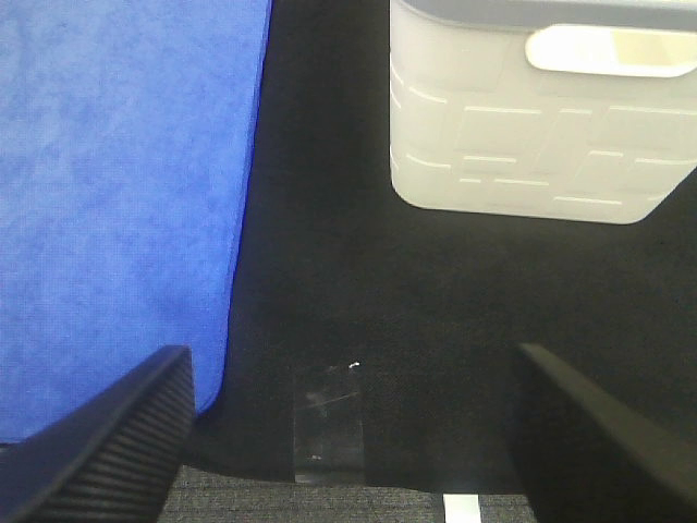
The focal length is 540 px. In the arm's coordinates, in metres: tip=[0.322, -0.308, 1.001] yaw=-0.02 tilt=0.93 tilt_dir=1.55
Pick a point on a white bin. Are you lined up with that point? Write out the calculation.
White bin: pixel (523, 143)
Going straight down, the gripper lands at: (340, 516)
Error right in the image ≈ 0.125 m
Error up in the image ≈ 0.218 m
Image right, in the arm's axes = (cos(yaw), sin(yaw)) = (cos(-0.02), sin(-0.02)) = (1.000, -0.020)
Image up, in the arm's axes = (-sin(yaw), cos(yaw)) = (0.020, 1.000)
Move = error right × image right + error up × image up = 0.125 × (1.000, -0.020) + 0.218 × (0.020, 1.000) = (0.129, 0.215) m
Goal = tip + move = (0.322, -0.308) + (0.129, 0.215) = (0.451, -0.093) m
Length of the move = √(0.129² + 0.215²) = 0.251 m
Lined up (within 0.02 m)? 0.251 ≥ 0.02, so no
